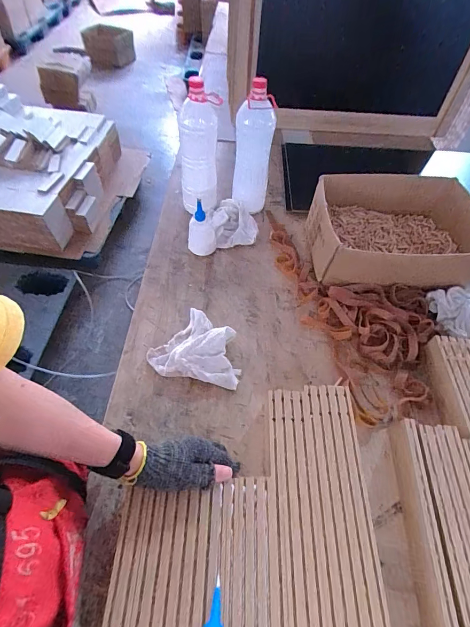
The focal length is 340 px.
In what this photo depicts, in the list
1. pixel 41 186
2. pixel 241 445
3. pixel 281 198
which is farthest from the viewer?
pixel 41 186

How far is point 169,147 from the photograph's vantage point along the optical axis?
2636 mm

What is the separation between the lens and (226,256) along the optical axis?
83.4 cm

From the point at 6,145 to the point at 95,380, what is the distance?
4.159 feet

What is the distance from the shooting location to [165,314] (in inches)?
28.57

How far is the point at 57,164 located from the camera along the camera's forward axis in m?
1.72

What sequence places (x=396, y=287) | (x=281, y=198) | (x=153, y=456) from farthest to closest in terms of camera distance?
(x=281, y=198) > (x=396, y=287) > (x=153, y=456)

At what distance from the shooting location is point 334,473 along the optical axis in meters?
0.51

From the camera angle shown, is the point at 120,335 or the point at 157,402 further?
the point at 120,335

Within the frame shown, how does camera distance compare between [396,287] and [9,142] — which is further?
[9,142]

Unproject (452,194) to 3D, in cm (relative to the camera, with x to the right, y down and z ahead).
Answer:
(52.3, -28.7, 80.7)

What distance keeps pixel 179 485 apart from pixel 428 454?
390mm

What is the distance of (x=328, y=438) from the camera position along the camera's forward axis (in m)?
0.53

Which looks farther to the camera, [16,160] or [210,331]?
[16,160]

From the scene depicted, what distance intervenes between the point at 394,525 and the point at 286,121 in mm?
1218

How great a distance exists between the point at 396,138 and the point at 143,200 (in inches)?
67.86

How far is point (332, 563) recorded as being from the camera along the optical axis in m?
0.44

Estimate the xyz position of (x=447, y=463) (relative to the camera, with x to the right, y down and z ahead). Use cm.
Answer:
(33.1, 23.4, 52.2)

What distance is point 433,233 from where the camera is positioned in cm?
85.0

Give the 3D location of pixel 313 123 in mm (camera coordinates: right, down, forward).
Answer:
(279, -678, 1195)

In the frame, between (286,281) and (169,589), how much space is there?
59.4cm

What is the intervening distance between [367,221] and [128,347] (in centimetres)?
64.0

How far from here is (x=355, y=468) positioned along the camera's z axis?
1.673 ft
